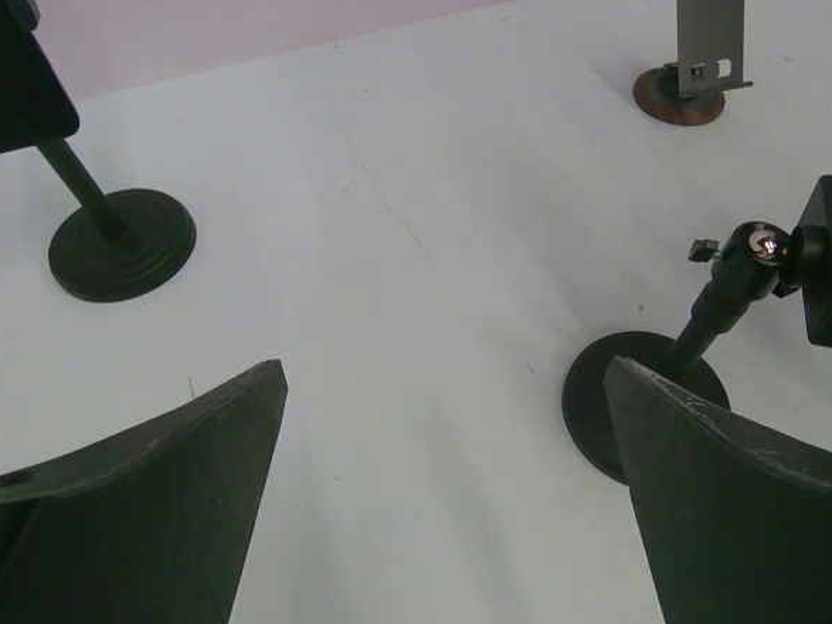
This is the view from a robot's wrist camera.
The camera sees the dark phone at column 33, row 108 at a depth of 33 cm.
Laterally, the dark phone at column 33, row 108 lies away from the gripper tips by 25 cm left.
